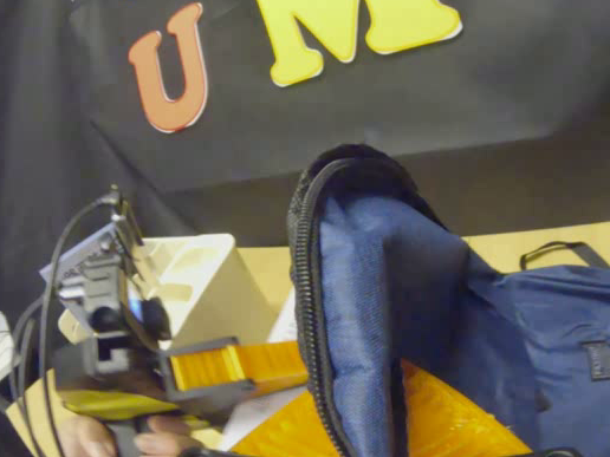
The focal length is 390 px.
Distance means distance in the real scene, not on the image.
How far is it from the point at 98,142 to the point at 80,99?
205 millimetres

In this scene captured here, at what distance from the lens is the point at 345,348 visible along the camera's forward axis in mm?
101

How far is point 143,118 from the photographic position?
3.339ft

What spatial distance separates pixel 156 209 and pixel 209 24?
2.110 ft

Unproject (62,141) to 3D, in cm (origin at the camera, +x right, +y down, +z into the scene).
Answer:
(-89.7, -34.2, 117.4)

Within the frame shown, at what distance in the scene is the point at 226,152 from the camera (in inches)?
34.27

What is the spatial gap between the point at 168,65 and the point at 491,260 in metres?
0.89

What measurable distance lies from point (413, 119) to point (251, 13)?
1.389 ft

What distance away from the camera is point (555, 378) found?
269 mm

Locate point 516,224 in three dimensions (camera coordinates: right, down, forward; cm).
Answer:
(34.9, -0.7, 58.0)

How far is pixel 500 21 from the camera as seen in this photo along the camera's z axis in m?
0.43

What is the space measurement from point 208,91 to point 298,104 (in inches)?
10.11

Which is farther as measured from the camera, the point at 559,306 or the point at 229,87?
the point at 229,87

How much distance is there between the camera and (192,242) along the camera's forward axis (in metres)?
0.53

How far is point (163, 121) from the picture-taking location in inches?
38.03

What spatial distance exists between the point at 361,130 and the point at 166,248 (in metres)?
0.40

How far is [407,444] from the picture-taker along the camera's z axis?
0.08 metres

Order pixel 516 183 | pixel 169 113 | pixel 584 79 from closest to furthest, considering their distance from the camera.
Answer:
pixel 584 79 → pixel 516 183 → pixel 169 113

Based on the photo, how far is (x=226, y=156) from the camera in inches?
34.48

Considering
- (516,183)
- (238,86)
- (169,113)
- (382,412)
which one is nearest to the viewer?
(382,412)

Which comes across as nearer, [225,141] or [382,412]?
[382,412]

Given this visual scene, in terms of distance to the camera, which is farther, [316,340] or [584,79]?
[584,79]

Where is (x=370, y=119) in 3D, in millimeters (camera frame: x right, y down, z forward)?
(109, -214, 641)
